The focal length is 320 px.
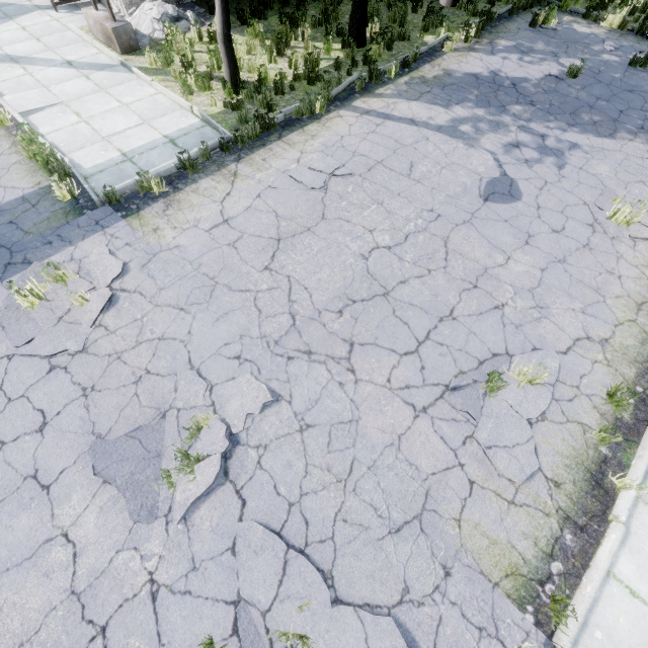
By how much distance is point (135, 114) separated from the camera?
7.66m

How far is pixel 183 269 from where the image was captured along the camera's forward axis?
5.43 metres

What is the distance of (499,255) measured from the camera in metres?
5.90

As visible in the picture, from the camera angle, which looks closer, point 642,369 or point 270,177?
point 642,369

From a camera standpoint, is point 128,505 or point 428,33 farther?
point 428,33

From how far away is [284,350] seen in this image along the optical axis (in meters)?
4.75

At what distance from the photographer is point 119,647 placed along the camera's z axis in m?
3.10

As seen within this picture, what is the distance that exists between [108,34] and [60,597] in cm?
1272

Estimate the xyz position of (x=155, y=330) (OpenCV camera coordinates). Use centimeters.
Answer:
(-251, 10, 483)

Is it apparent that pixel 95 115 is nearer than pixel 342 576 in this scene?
No

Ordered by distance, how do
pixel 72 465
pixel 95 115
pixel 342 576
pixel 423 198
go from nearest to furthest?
pixel 342 576, pixel 72 465, pixel 423 198, pixel 95 115

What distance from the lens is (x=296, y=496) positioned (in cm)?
381

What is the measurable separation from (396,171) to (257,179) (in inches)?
117

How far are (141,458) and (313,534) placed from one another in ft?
7.27

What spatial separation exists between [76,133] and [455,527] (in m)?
10.3

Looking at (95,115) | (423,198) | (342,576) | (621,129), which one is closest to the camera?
(342,576)

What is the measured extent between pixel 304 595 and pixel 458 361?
3443mm

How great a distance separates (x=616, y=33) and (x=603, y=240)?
37.9ft

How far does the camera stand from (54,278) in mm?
5051

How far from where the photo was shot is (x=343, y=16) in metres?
11.4

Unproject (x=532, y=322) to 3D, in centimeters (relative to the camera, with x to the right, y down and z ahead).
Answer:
(333, -2, 519)

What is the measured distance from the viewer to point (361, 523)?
146 inches

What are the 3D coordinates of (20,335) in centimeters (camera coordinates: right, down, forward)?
(-434, 17, 464)
